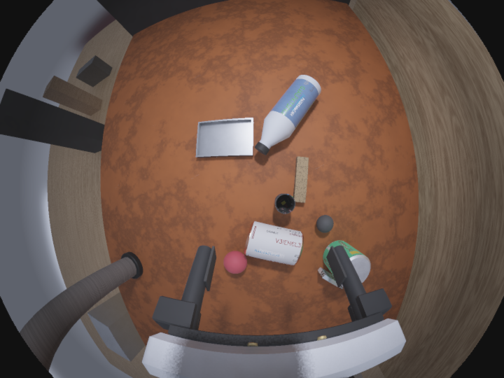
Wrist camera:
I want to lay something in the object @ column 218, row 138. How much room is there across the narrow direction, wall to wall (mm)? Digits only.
82
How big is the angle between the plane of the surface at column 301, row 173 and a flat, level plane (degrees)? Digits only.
0
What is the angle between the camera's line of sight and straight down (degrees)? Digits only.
6
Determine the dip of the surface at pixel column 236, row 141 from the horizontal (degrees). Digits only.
0
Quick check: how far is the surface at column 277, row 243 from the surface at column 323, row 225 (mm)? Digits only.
109
